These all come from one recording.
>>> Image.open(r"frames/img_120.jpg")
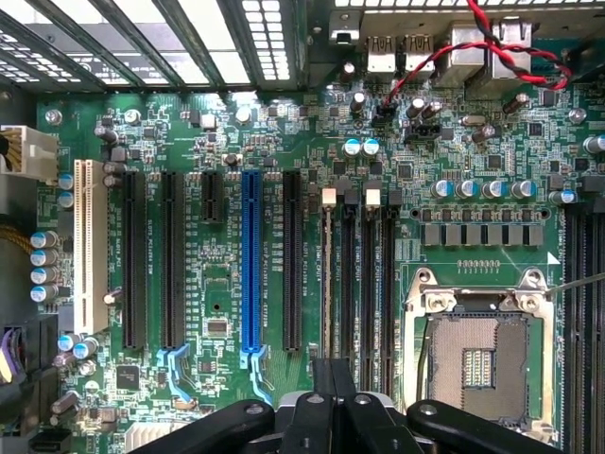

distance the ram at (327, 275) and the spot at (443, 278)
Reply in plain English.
The 3D distance between the ram at (327, 275) and the spot at (443, 278) comes to 6.0 centimetres.
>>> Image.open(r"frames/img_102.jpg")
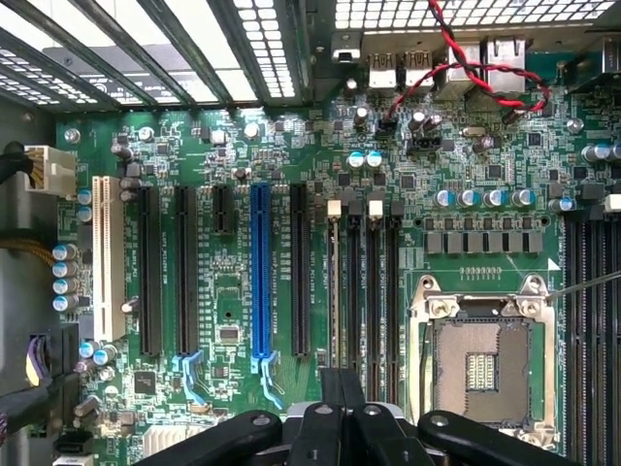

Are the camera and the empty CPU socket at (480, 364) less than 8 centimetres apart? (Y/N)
N
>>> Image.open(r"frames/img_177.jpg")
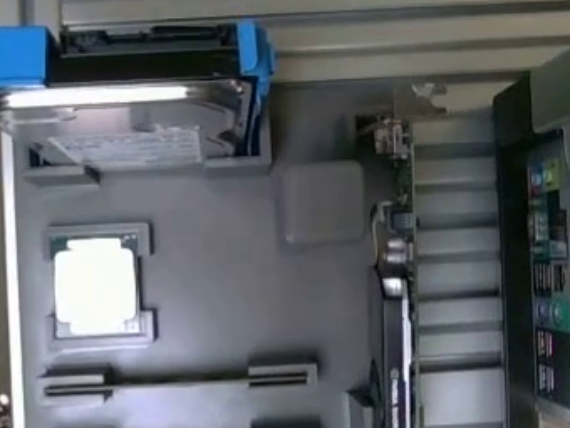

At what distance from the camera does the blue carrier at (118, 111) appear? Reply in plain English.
Relative to the camera, the blue carrier at (118, 111) sits at a depth of 23.1 centimetres.
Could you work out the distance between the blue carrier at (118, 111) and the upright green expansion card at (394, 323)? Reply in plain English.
In the real scene, the blue carrier at (118, 111) and the upright green expansion card at (394, 323) are separated by 14.8 centimetres, point to point.
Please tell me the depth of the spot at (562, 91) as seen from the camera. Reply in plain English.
The spot at (562, 91) has a depth from the camera of 30.5 centimetres.
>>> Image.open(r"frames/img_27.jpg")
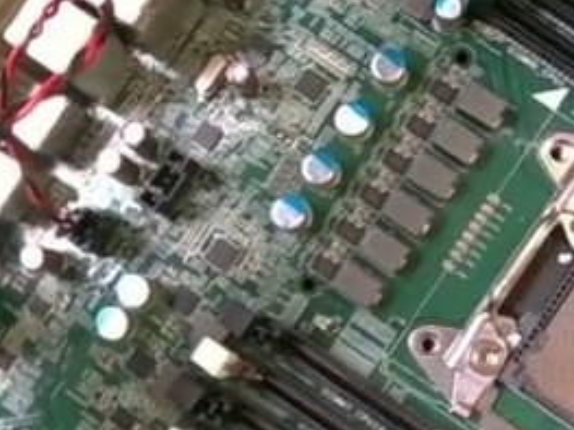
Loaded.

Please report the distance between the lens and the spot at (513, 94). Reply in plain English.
The spot at (513, 94) is at a depth of 20.9 centimetres.
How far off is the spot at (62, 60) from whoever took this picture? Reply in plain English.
The range from the camera to the spot at (62, 60) is 19.8 centimetres.
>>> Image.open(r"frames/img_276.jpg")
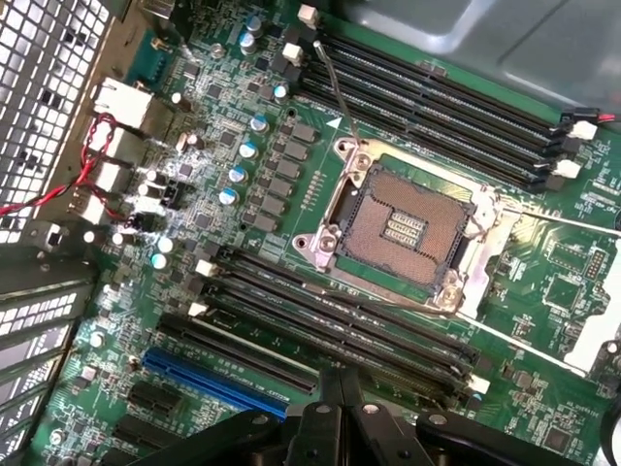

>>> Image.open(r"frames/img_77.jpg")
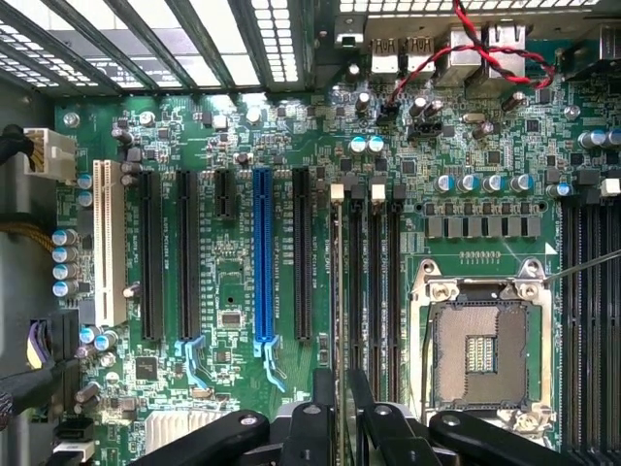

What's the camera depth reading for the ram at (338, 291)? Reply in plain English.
The camera is separated from the ram at (338, 291) by 19.6 centimetres.
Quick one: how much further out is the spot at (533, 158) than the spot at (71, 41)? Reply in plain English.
The depth gap between the spot at (71, 41) and the farther spot at (533, 158) is 5.1 centimetres.
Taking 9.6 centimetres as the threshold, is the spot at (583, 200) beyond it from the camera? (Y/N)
Y
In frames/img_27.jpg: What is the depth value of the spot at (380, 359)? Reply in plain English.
The spot at (380, 359) is at a depth of 20.5 centimetres.
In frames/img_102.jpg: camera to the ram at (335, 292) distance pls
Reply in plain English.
The ram at (335, 292) has a depth from the camera of 18.5 centimetres.
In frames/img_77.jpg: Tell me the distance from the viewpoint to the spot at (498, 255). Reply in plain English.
The spot at (498, 255) appears at a camera distance of 20.5 centimetres.
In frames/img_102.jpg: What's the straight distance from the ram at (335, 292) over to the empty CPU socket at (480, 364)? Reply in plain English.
The distance from the ram at (335, 292) to the empty CPU socket at (480, 364) is 9.0 centimetres.
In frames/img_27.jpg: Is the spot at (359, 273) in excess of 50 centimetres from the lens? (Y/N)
N
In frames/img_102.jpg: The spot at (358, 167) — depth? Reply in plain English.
The camera's distance to the spot at (358, 167) comes out to 19.8 centimetres.
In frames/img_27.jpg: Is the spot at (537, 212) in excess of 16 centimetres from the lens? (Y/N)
Y
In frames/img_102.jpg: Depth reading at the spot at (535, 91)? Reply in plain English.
Measured from the camera, the spot at (535, 91) is 20.0 centimetres away.
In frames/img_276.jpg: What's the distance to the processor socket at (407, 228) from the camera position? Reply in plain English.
The distance from the camera to the processor socket at (407, 228) is 20.4 centimetres.
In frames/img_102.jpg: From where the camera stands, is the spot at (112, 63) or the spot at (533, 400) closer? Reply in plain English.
Comparing the spot at (112, 63) and the spot at (533, 400), the smaller distance from the camera belongs to the spot at (112, 63).
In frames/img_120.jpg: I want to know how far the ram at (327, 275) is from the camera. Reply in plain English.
The ram at (327, 275) sits 19.0 centimetres from the camera.
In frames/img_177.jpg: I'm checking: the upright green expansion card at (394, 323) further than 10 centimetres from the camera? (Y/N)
Y
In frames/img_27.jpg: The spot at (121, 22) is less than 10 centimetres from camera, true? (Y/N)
N
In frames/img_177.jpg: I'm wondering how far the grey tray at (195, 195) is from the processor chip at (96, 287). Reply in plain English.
Between the processor chip at (96, 287) and the grey tray at (195, 195), the distance is 7.4 centimetres.
